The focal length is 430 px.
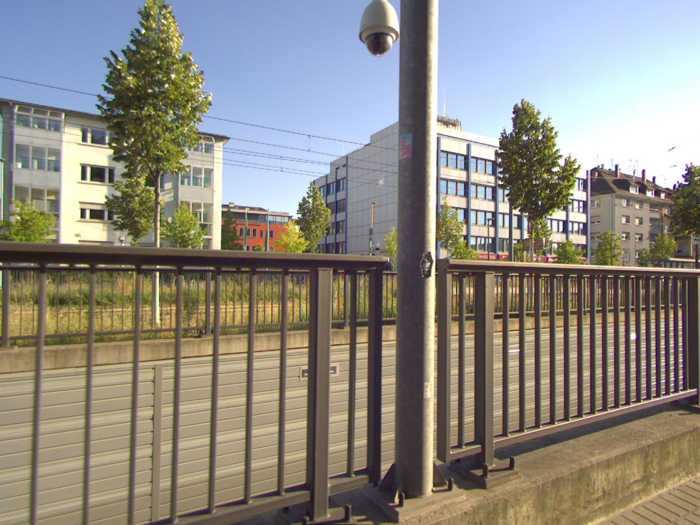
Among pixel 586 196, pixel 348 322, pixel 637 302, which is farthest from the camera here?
pixel 586 196

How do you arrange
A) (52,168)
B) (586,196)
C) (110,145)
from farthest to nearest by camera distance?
(586,196) > (52,168) > (110,145)

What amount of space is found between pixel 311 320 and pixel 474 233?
171 ft

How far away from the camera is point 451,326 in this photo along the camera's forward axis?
29.6 ft

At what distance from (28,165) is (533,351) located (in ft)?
120

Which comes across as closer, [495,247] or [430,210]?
[430,210]

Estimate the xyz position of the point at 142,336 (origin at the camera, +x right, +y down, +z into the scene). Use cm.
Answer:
(-329, 112, 678)

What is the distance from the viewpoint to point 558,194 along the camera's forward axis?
12.2 m

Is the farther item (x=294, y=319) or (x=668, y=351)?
(x=294, y=319)

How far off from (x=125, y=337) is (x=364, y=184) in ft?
171

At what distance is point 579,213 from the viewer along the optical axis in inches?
2672

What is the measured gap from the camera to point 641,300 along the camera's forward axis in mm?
2949

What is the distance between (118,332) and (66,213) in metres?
33.6

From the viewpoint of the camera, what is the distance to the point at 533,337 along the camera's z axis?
1027 centimetres

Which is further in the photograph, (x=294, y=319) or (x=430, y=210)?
(x=294, y=319)

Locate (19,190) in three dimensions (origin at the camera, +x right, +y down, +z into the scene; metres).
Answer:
(-25.23, -5.27, 32.72)

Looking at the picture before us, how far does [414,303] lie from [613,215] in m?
84.1

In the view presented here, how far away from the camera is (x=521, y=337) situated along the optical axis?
10.0m

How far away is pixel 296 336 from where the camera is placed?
283 inches

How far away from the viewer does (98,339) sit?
581 cm

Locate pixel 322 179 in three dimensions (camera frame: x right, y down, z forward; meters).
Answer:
(-4.87, -13.87, 75.22)

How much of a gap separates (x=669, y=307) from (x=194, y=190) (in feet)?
127

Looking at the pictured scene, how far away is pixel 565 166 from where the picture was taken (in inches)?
485
